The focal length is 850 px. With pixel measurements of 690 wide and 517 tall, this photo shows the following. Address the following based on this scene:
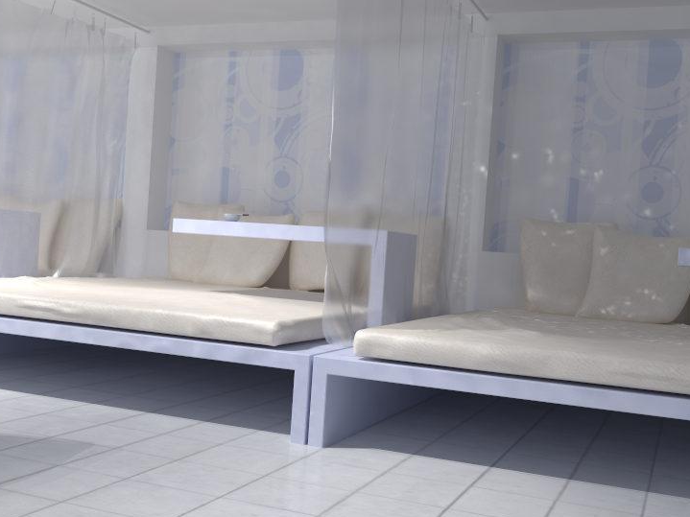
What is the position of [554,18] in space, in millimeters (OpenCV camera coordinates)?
(1112, -1274, 4535)

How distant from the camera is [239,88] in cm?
549

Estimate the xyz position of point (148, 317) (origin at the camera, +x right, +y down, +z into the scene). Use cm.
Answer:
(-71, 21, 308)

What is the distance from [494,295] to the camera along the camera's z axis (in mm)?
4631

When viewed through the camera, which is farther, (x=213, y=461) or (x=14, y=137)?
(x=14, y=137)

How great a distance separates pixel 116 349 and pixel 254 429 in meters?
2.10

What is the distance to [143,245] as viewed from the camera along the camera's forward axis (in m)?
5.51

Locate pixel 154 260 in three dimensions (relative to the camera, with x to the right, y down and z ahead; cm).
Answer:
(-122, 1, 547)

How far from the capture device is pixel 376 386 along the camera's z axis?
10.7 feet

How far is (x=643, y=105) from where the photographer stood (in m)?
4.54

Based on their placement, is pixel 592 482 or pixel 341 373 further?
pixel 341 373

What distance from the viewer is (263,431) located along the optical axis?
9.81 feet

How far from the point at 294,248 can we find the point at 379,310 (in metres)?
1.66

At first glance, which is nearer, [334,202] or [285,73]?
[334,202]

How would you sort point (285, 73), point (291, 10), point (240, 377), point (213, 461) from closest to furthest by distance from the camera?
1. point (213, 461)
2. point (240, 377)
3. point (291, 10)
4. point (285, 73)

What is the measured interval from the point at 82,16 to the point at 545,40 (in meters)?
2.85

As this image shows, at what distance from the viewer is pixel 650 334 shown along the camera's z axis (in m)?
3.33

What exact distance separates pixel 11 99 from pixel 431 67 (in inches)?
89.0

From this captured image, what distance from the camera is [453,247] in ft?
14.3

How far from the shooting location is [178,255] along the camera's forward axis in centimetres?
523

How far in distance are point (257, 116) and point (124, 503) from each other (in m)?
3.67

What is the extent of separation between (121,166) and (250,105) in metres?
1.05

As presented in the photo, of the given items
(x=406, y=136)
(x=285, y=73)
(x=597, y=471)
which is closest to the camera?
(x=597, y=471)
